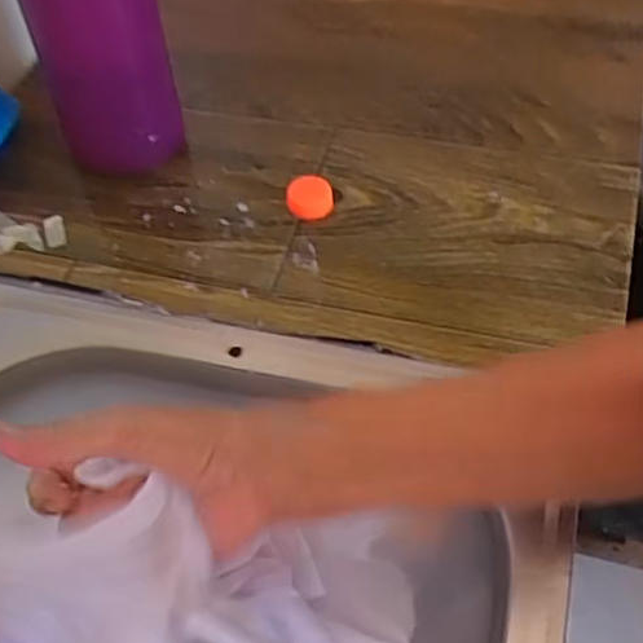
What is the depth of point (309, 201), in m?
0.529
